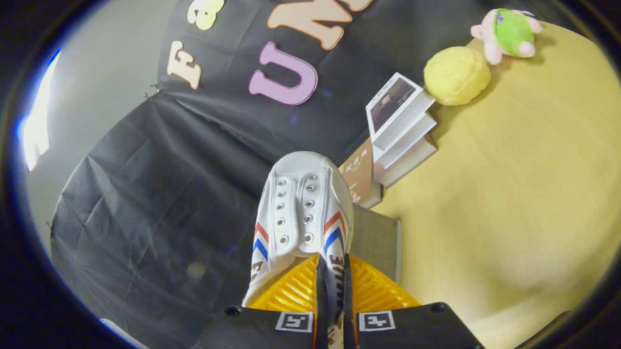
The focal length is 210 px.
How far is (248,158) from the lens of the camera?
1.172 meters

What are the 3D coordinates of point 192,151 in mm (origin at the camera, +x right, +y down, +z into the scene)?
(-695, -152, 1082)

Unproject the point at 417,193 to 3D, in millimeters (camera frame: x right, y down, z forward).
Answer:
(221, 47, 396)

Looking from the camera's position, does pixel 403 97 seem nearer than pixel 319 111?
Yes

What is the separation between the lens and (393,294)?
8.0 cm

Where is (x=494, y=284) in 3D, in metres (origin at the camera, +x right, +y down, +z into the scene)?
(0.213, 0.155, 0.141)

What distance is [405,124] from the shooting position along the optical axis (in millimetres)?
412

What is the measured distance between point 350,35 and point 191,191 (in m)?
1.098

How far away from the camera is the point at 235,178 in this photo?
1103 mm

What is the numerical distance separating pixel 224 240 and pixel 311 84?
925 mm

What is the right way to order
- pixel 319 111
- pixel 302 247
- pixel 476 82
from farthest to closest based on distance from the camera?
pixel 319 111
pixel 476 82
pixel 302 247

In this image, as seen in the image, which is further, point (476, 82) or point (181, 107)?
point (181, 107)

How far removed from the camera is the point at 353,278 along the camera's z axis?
10.3 cm

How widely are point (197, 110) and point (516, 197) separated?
1.569 meters

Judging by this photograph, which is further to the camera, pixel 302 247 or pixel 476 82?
pixel 476 82

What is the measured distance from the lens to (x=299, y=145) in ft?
3.900

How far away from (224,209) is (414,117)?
93.9 cm

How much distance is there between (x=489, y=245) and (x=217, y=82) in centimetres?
135.9

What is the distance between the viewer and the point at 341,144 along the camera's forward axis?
1.102 meters

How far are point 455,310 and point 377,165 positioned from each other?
0.439 metres

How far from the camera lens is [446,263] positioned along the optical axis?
0.236m

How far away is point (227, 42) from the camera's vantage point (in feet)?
2.657

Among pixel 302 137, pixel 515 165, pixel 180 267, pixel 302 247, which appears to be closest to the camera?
pixel 302 247
